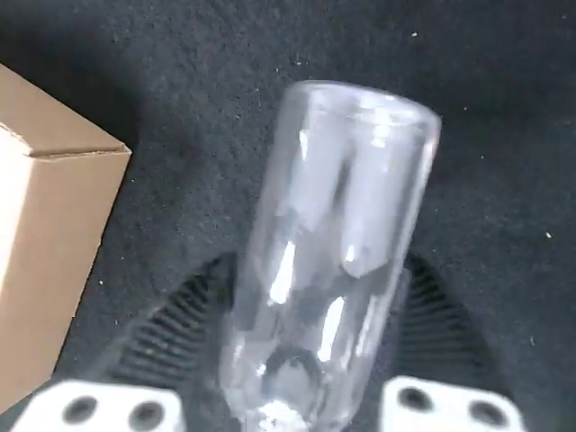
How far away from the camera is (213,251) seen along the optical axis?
18.0 centimetres

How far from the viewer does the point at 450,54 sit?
0.130m

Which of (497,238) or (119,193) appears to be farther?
(119,193)

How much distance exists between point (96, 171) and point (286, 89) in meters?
0.085

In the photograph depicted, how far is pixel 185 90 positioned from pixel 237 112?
2.5cm

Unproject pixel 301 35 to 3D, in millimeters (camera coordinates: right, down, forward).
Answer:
(7, -62, 146)

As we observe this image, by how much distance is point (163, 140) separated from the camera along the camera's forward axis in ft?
0.584

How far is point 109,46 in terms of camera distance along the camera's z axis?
0.178 m

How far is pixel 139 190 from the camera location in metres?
0.188

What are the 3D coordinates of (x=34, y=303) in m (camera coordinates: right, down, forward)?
(-0.111, 0.041, 0.183)

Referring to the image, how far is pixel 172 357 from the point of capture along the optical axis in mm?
103

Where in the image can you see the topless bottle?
(334, 225)

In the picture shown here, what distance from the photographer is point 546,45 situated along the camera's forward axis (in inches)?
4.73

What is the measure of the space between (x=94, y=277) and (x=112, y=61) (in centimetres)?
10.7

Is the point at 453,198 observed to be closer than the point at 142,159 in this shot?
Yes

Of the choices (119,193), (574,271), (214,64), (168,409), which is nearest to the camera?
(168,409)

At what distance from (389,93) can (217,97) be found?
0.067 meters

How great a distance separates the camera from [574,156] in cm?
12.4
